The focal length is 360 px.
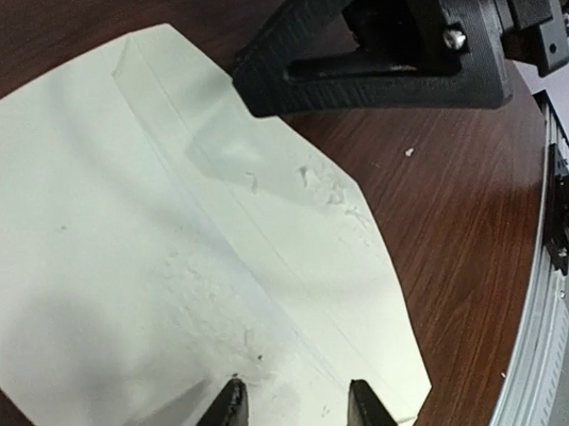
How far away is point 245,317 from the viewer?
0.418ft

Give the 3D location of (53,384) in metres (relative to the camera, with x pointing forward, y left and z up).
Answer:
(0.089, 0.073, -0.054)

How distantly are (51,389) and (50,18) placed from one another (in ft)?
0.459

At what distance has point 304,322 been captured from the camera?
0.464ft

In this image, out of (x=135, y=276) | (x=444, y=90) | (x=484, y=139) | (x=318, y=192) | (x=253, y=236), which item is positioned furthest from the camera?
(x=484, y=139)

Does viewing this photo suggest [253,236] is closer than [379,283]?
Yes

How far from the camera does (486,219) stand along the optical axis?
24.3cm

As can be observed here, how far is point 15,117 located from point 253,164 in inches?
3.79

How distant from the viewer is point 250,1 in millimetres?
170

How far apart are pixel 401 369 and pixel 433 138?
15.1 centimetres

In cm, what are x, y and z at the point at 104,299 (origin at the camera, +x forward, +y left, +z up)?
(10.4, 5.8, -2.8)

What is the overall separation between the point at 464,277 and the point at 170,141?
7.56 inches

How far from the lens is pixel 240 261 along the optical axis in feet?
0.436

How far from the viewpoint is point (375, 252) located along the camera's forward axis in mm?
171

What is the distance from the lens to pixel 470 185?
0.790 feet

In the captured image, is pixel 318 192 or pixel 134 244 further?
pixel 318 192

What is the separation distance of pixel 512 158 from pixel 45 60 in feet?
1.224

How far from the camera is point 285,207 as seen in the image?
150 millimetres

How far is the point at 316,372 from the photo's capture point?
0.451 ft

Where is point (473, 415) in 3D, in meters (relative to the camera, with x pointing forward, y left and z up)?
(0.190, -0.125, -0.136)

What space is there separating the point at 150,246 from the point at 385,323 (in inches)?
4.49

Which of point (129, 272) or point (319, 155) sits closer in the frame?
point (129, 272)

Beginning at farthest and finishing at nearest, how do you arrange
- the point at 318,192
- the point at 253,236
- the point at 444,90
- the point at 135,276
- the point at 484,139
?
the point at 484,139
the point at 318,192
the point at 253,236
the point at 135,276
the point at 444,90
